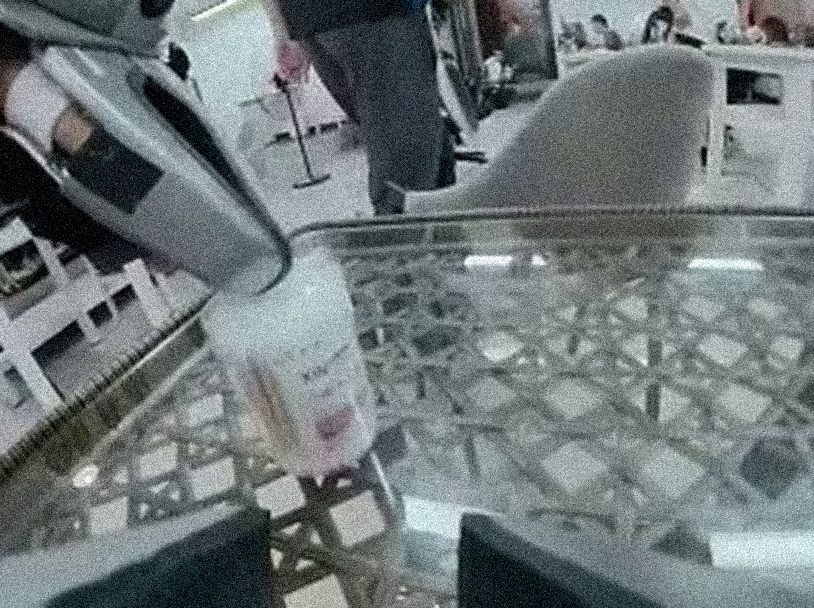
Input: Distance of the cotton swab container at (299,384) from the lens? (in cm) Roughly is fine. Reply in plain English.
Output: About 15 centimeters from the camera.
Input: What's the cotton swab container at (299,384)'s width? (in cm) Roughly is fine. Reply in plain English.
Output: 5 centimeters or so.
